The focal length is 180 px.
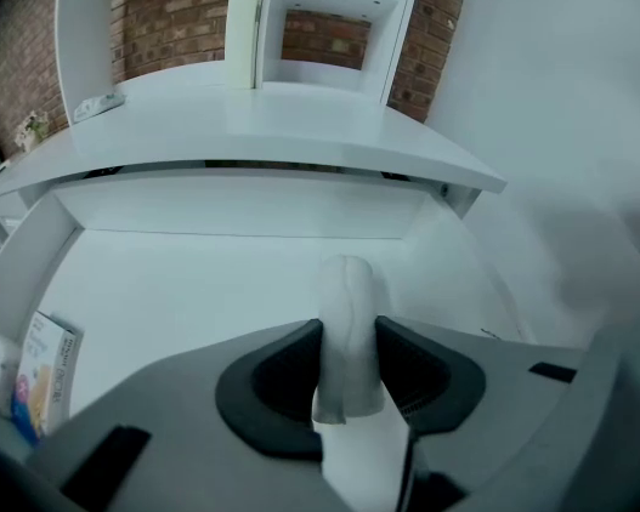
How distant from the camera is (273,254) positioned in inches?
9.79

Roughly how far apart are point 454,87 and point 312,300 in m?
0.796

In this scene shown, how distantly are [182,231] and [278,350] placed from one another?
268mm

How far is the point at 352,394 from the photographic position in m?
0.084

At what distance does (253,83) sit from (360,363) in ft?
1.572

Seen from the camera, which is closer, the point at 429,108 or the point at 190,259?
the point at 190,259

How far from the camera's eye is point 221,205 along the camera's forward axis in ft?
0.722

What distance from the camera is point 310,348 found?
8.9 cm

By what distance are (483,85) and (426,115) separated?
28.6 centimetres

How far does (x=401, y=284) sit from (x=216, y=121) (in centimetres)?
27.8

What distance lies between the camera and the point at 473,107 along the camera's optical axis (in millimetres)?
337

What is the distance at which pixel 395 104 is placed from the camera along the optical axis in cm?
52.0

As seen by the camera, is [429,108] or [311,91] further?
[429,108]

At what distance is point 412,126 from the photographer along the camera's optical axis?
190mm

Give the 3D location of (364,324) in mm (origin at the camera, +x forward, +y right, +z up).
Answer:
(100, 25, -39)

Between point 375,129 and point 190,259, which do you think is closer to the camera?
point 375,129

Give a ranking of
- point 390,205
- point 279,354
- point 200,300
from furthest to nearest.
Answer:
1. point 390,205
2. point 200,300
3. point 279,354

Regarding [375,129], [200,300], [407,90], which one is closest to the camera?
[375,129]

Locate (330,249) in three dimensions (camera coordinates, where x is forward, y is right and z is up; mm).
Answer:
(262, 15, 9)

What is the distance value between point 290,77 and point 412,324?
65.9 centimetres

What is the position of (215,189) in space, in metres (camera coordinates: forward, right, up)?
(0.203, -0.130, 0.077)

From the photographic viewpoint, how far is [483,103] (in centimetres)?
29.7

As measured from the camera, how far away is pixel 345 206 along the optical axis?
23.2 cm
